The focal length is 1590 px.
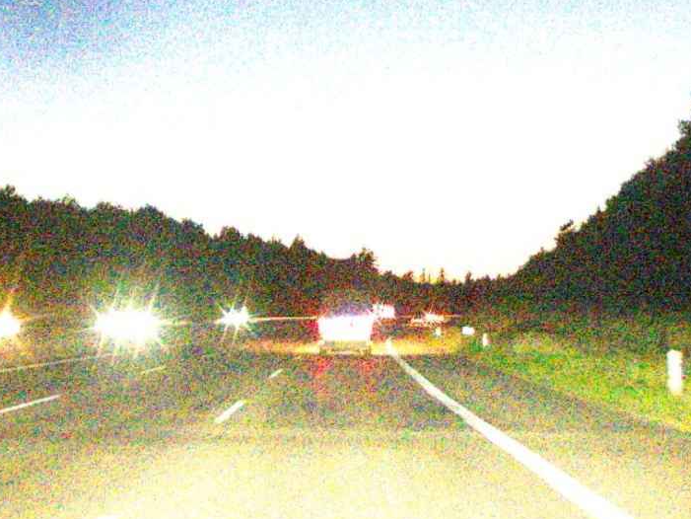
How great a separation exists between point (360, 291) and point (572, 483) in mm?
45429

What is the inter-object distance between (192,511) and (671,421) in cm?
1297

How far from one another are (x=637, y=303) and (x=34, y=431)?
122ft

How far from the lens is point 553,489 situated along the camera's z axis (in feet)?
45.3

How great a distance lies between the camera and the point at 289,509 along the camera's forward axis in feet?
39.8

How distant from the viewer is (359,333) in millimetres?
59546

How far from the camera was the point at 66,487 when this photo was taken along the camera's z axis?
44.2 feet

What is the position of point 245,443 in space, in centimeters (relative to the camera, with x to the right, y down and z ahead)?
(-113, 201, 1818)

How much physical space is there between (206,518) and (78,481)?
285 cm

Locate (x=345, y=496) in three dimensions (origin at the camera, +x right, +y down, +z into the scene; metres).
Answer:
(0.00, 1.87, 13.13)

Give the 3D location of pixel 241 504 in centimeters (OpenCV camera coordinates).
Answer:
(-82, 183, 1241)

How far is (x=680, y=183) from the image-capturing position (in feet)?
243

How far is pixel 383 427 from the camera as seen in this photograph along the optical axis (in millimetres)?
21350

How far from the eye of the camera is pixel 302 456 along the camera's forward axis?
16774 mm

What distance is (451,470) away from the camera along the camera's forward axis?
15279mm

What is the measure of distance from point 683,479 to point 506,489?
215cm

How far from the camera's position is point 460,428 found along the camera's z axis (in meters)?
21.5
